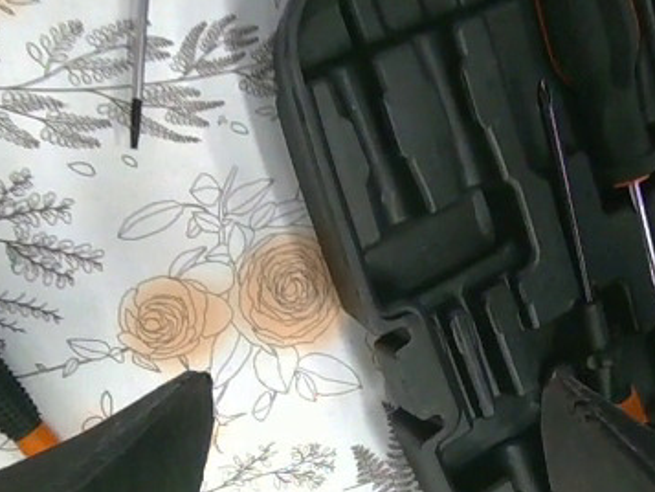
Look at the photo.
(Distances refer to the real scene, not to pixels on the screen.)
How much is the distance from point [410, 272] to point [6, 397]?
0.124 m
what depth is point [323, 212] at
0.209 m
Find the real distance, not the image one, between point [147, 37] and point [96, 351].
0.093 m
What's the distance from my viewpoint to point [410, 272]?
0.233 m
distance from camera to point [483, 22]?
0.229 m
distance camera point [96, 351]
0.217 m
